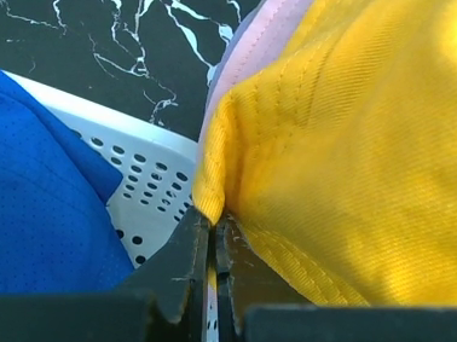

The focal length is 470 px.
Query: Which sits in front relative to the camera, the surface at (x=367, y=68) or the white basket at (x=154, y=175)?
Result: The surface at (x=367, y=68) is closer.
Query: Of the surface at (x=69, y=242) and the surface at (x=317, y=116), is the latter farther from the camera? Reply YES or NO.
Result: NO.
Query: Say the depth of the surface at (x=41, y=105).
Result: Looks like 21.8 cm.
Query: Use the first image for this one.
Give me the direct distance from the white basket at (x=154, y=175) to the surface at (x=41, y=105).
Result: ~6.7 cm
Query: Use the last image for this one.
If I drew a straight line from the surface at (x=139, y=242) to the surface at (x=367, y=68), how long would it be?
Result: That's roughly 20.3 cm.
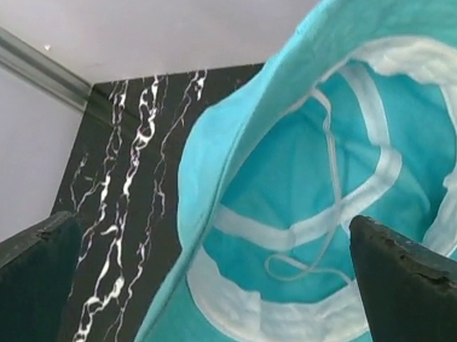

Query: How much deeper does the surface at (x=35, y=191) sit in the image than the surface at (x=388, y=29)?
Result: My estimate is 35.2 cm.
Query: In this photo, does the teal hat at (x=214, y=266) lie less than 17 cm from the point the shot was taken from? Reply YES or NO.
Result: NO.
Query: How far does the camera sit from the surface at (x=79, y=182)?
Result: 55.4 cm, roughly.
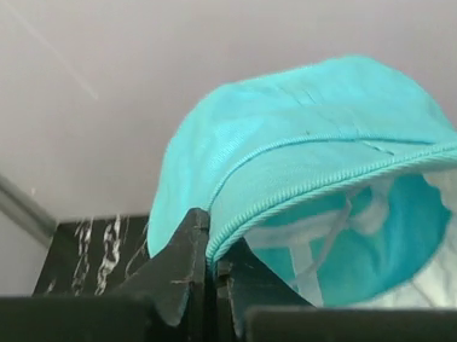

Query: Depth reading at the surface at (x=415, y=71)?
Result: Its depth is about 43.5 cm.
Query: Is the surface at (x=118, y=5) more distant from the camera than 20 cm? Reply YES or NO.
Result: YES.
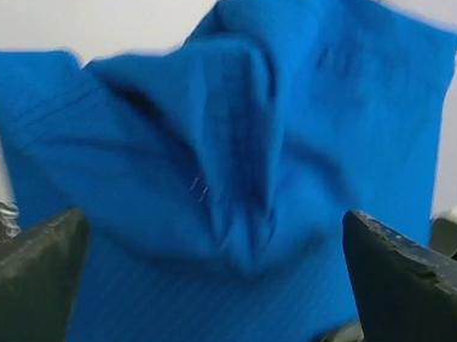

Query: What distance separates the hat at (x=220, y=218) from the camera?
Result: 14.9 cm, roughly.
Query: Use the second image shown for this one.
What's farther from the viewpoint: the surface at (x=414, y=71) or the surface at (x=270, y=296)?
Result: I'd go with the surface at (x=270, y=296).
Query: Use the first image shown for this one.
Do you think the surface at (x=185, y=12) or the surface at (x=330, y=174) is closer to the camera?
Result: The surface at (x=330, y=174) is in front.
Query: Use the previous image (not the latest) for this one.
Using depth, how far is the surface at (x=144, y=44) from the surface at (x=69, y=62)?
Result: Best guess: 8.4 cm.
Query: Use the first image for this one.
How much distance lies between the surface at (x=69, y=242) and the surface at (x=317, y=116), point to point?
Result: 14.1 cm
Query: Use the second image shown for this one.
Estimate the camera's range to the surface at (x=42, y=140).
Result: It's 57.3 cm away.
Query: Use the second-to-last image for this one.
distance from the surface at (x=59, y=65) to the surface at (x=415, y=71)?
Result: Around 34.4 cm.
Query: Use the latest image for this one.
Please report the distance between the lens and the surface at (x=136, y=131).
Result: I'd say 15.3 cm.
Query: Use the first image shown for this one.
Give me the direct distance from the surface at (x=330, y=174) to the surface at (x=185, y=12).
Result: Roughly 26.8 cm.
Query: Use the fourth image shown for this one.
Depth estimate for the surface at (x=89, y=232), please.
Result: 15.2 cm from the camera.
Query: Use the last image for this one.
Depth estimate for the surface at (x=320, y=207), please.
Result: Depth: 16.2 cm.
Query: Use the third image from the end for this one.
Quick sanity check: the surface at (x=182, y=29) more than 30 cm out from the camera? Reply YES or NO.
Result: YES.
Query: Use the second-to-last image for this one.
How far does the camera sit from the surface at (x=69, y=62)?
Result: About 46.3 cm.
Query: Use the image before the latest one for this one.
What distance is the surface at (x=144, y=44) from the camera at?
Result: Estimated at 43.7 cm.
